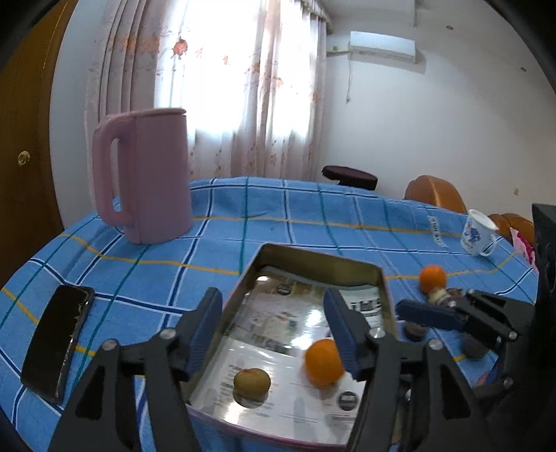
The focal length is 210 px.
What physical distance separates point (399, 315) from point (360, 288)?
0.341 feet

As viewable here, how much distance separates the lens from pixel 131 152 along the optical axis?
0.237 m

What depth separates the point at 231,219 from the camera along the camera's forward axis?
15.62 inches

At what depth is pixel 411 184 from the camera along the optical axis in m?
1.711

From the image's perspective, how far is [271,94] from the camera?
1.325m

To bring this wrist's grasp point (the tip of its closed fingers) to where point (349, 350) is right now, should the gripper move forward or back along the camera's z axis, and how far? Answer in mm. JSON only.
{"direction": "back", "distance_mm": 58}

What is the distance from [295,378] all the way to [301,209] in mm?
325

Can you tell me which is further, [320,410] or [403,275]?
[403,275]

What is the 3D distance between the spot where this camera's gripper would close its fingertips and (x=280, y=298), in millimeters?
109

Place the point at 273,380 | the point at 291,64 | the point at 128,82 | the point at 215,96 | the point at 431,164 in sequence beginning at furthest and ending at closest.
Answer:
1. the point at 431,164
2. the point at 291,64
3. the point at 215,96
4. the point at 128,82
5. the point at 273,380

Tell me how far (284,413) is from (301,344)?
0.235 ft

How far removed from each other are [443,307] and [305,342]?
0.128 meters

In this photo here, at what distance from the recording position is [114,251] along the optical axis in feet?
0.885

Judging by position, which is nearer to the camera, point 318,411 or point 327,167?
point 318,411

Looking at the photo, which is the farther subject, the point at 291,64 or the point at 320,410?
the point at 291,64

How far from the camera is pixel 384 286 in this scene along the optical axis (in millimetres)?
200

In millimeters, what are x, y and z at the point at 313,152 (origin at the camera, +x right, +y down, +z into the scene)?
(488, -984, 2292)

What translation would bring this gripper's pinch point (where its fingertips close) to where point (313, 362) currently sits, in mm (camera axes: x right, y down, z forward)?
(32, 59, 8)

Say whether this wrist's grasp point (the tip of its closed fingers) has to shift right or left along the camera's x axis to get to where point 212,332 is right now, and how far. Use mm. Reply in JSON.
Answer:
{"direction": "left", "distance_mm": 29}

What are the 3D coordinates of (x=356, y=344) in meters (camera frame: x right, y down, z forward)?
(0.032, 0.040, 0.069)

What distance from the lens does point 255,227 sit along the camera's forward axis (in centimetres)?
37.9

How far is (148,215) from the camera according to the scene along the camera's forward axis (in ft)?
0.940

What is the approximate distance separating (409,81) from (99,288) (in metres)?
2.934

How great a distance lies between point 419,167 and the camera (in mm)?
1942

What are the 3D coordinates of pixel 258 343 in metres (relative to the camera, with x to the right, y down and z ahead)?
(-0.012, 0.097, 0.177)

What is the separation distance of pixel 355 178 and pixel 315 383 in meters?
2.076

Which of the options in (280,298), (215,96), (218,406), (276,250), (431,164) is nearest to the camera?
(218,406)
